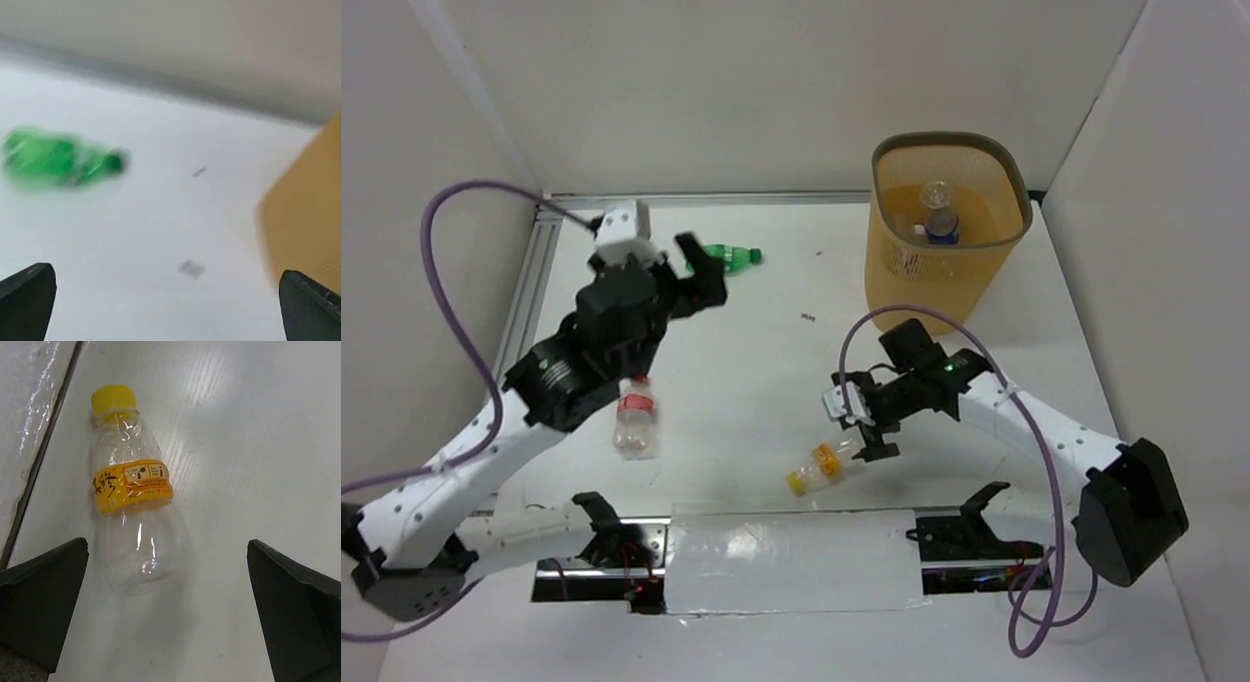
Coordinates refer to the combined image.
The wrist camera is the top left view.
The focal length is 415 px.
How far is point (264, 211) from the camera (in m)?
0.631
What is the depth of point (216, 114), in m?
0.725
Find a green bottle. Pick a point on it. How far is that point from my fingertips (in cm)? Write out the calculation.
Where the fingertips would meet: pixel (165, 277), depth ≈ 14.9 cm
Green bottle: pixel (57, 160), depth ≈ 51.0 cm
Forward = object depth − fingertip depth = 51.0 − 14.9 = 36.1 cm
Right of the fingertips ≈ -14.8 cm
Down from the fingertips ≈ -10.4 cm
Distance = √(forward² + right² + down²) = √(36.1² + (-14.8)² + (-10.4)²) = 40.4 cm
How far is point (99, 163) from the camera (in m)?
0.560
